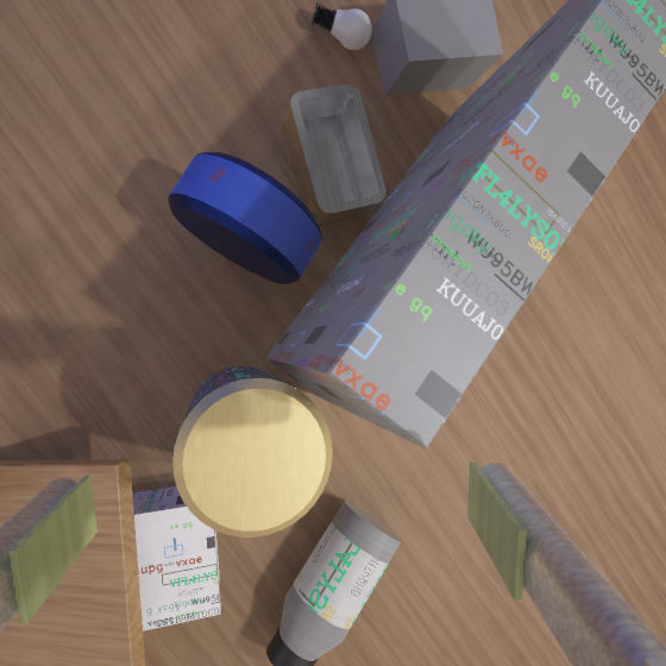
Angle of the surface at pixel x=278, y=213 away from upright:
71°
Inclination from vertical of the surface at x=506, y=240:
90°
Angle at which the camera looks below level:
76°
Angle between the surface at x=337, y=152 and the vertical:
90°
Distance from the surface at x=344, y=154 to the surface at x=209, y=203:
0.13 m
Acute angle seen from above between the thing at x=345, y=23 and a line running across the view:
13°
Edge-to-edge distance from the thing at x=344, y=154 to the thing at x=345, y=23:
0.04 m
